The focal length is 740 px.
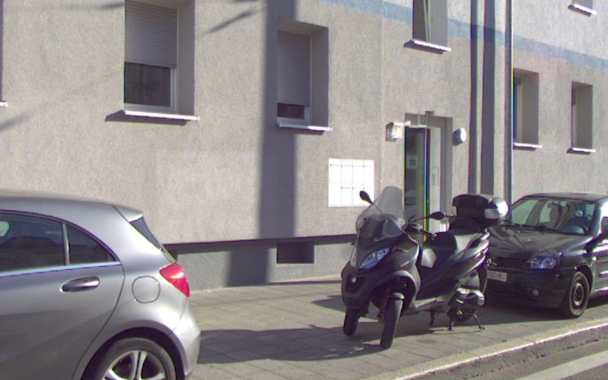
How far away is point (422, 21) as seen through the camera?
13857 mm

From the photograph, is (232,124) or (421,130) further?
(421,130)

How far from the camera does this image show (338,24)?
11.1 metres

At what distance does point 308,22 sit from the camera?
11.0 metres

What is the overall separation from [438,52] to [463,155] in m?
1.88

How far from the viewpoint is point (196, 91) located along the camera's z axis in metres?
9.27

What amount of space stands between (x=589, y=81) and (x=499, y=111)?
430 centimetres

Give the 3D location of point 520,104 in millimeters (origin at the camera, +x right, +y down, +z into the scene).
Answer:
(4496, -1724, 15908)

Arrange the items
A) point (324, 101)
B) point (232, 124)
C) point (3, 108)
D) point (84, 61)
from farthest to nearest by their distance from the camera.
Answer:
point (324, 101) > point (232, 124) > point (84, 61) > point (3, 108)

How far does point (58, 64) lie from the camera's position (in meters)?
7.86

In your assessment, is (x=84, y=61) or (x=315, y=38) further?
(x=315, y=38)

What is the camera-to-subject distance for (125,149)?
8.53m

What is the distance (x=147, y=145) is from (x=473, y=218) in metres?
3.85

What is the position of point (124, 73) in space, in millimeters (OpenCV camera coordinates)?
(-2309, -1437, 9258)

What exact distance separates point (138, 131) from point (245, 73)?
1861mm

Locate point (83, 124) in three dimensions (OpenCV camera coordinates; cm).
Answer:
(-250, -71, 813)

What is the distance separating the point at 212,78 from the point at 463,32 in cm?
605

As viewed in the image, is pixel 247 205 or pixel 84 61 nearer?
pixel 84 61

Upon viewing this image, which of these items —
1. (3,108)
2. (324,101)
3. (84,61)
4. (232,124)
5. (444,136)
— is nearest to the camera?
(3,108)

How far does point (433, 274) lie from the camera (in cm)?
758

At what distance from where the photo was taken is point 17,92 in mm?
7533

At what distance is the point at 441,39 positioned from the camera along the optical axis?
44.2 ft

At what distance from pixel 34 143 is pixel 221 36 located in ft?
9.73
